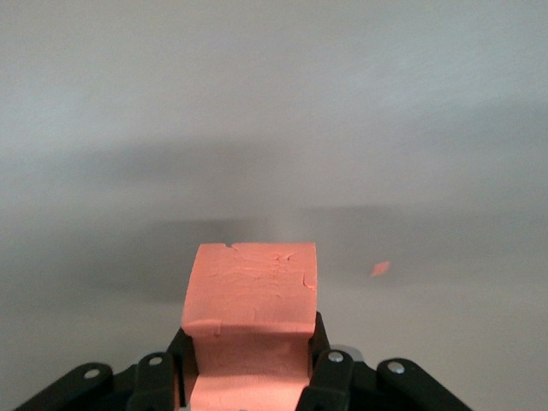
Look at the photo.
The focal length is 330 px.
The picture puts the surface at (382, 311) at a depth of 30.0 cm.
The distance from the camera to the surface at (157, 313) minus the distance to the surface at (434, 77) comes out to 5.9 cm.
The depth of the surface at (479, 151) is 26.2 cm.
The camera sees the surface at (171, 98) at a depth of 26.2 cm.
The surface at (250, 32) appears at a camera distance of 24.8 cm.
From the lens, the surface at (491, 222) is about 27.6 cm away.
